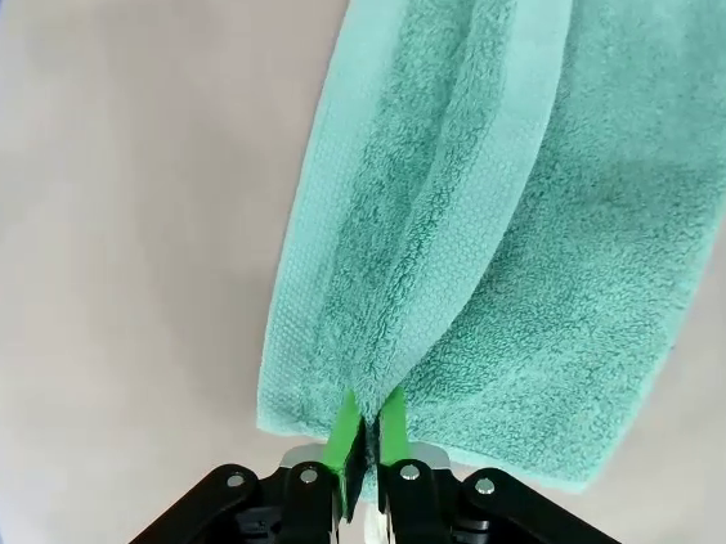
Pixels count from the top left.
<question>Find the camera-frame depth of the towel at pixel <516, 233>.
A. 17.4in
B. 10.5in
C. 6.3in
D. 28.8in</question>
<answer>C</answer>
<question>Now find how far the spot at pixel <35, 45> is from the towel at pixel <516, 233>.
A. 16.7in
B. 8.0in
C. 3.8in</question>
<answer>B</answer>
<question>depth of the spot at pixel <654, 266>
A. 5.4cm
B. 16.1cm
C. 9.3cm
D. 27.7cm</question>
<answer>B</answer>
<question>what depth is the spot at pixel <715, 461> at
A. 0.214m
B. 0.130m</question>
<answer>A</answer>
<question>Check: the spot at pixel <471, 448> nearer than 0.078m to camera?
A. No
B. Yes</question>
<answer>A</answer>
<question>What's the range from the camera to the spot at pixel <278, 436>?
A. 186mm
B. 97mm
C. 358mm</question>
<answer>A</answer>
